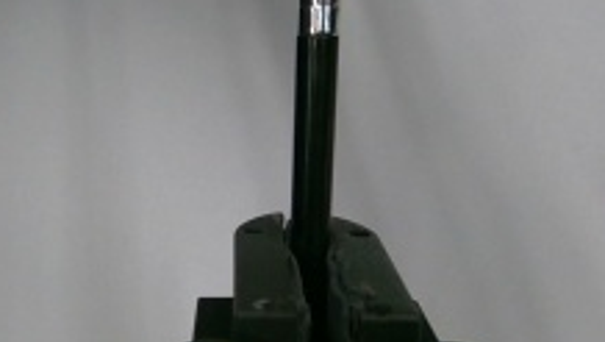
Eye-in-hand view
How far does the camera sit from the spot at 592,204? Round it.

21 centimeters.

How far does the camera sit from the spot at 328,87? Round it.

8 centimeters.

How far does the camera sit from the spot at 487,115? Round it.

22 centimeters.

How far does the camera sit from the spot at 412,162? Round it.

21 centimeters.

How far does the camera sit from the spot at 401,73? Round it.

23 centimeters.

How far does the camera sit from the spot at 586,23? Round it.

25 centimeters.

